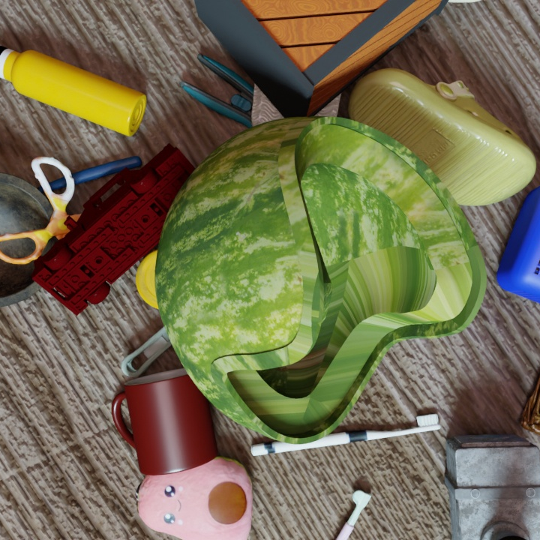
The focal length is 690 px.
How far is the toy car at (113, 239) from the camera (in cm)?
63.3
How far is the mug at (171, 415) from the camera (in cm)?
64.6
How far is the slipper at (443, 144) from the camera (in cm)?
64.5
